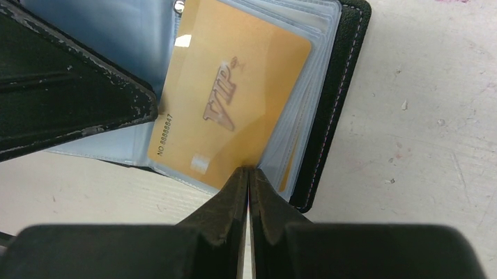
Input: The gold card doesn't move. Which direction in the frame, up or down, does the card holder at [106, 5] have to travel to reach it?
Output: down
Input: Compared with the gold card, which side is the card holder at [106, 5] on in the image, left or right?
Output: left
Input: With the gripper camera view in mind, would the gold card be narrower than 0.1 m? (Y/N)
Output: Y.
